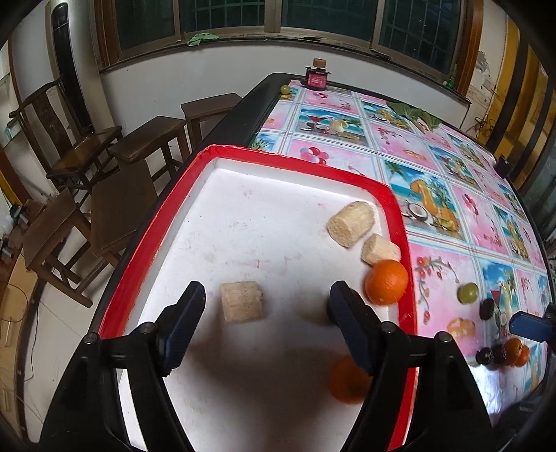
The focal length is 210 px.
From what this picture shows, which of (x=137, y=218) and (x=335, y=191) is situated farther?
(x=137, y=218)

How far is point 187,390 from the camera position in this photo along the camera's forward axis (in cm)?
10.5

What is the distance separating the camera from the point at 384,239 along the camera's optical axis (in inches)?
6.36

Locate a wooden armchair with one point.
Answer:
(70,139)

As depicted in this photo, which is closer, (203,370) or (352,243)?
(203,370)

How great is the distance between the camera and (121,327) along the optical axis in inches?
4.41

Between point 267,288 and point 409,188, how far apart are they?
24.4 cm

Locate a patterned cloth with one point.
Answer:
[434, 181]

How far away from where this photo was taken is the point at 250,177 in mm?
227

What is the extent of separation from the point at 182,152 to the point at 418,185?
1.110 metres

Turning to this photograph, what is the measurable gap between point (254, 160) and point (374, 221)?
0.134 m

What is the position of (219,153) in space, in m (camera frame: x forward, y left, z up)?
(0.216, 0.051, 0.080)

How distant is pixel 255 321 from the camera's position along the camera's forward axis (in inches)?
5.50

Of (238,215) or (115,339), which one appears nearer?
(115,339)

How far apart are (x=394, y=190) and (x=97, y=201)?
866 mm

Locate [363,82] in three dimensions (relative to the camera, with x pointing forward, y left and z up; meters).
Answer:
(0.975, -0.582, 0.878)

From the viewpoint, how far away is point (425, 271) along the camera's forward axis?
17.4 cm

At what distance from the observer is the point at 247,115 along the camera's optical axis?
35.2 centimetres

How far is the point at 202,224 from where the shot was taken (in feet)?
0.612
